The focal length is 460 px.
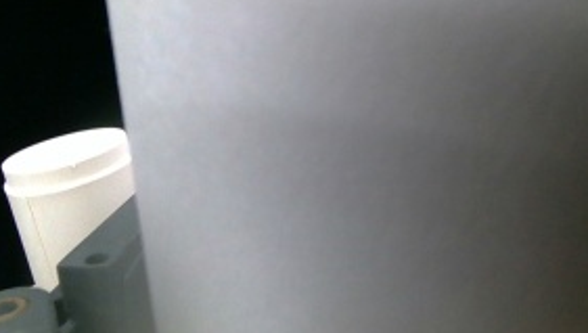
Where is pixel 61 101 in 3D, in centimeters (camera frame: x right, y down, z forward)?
(-62.2, -17.5, 128.4)

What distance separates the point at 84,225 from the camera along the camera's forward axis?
0.229 meters

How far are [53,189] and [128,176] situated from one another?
0.110 ft

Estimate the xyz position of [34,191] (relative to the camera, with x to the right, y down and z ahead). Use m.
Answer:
(-0.120, 0.012, 0.223)

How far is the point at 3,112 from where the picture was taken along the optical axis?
1164 millimetres

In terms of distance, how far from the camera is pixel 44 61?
1.247 m

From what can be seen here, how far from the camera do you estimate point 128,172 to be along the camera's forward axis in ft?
0.788

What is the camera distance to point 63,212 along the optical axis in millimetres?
226

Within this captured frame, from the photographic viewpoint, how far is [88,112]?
135.6cm

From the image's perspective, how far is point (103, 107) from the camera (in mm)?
1394

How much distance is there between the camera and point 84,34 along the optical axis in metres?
1.332

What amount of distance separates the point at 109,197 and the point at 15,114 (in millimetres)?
1135

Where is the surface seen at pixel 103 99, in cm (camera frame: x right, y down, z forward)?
(-55.6, -19.7, 139.3)

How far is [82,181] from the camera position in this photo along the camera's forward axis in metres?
0.226
